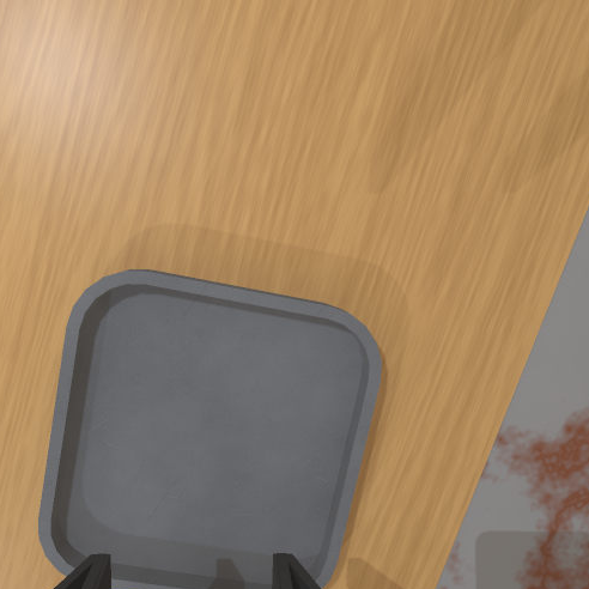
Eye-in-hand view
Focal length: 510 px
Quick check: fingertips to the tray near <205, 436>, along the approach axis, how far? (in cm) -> 8.4 centimetres
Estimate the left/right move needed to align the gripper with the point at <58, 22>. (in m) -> left by 0.056 metres
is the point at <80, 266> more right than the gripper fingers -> no
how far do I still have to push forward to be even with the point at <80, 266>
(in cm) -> 8.8 centimetres
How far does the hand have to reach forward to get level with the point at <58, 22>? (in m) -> 0.090 metres
